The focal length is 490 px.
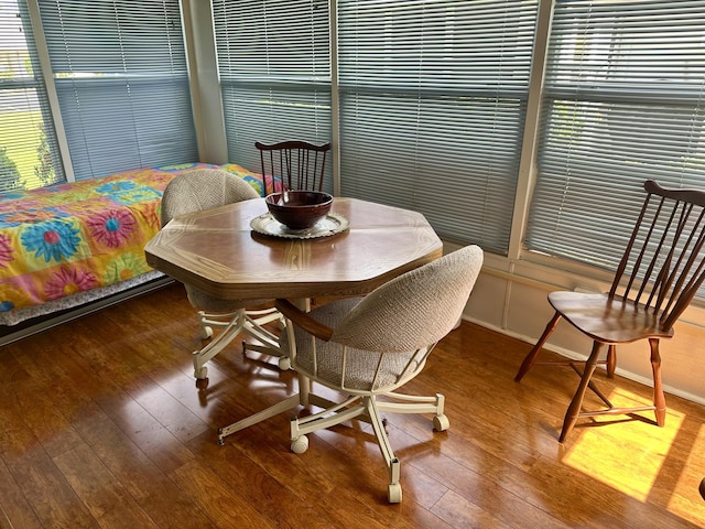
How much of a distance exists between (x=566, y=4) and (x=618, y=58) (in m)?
0.33

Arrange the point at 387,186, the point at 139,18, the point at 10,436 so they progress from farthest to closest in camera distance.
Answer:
the point at 139,18
the point at 387,186
the point at 10,436

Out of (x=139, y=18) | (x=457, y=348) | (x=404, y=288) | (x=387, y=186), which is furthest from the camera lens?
(x=139, y=18)

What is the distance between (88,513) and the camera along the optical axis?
5.34 ft

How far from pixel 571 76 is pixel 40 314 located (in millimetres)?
2864

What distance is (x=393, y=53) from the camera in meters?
2.78

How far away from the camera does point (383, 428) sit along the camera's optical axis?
1829mm

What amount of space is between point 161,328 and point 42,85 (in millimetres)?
1873

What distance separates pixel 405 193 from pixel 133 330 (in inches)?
69.3

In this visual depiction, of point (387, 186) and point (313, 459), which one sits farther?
point (387, 186)

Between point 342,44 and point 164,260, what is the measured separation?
1.98 metres

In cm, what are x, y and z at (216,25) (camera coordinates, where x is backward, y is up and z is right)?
(-371, 179, -102)

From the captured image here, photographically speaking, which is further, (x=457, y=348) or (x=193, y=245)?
(x=457, y=348)

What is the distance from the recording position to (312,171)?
339 cm

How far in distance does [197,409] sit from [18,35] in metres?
2.68

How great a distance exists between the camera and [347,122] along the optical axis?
3.13m

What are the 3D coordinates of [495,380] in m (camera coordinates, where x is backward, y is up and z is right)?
(-2.31, -0.54, 0.67)

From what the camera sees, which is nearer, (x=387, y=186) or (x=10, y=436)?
(x=10, y=436)

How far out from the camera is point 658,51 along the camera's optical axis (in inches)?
77.0

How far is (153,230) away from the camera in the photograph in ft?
9.66

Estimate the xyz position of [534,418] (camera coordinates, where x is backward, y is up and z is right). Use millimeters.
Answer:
(-2055, -641, 760)

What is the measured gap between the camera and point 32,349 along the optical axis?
2594 mm

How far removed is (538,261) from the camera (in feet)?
8.30
